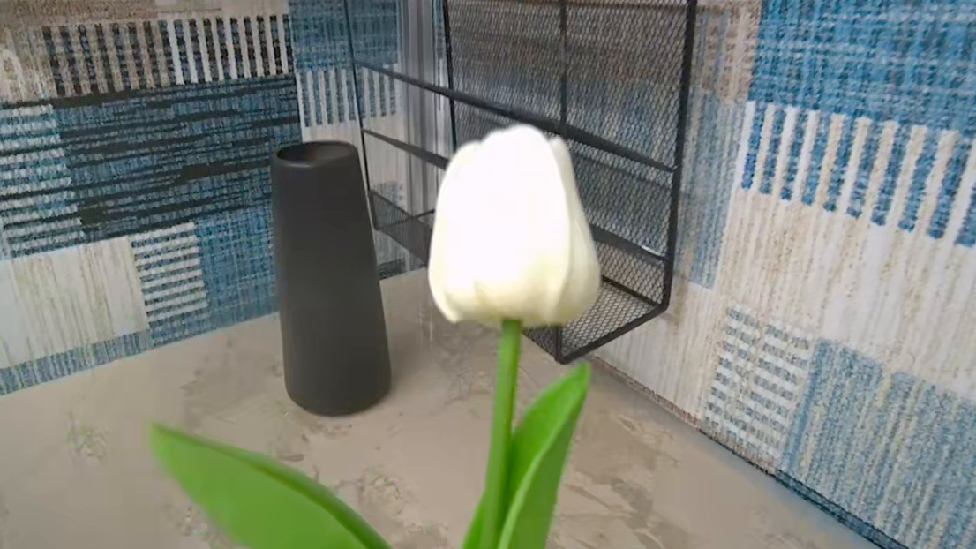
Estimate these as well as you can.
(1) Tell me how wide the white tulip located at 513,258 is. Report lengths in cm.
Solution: 3.2
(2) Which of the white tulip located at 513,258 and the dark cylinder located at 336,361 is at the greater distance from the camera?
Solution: dark cylinder
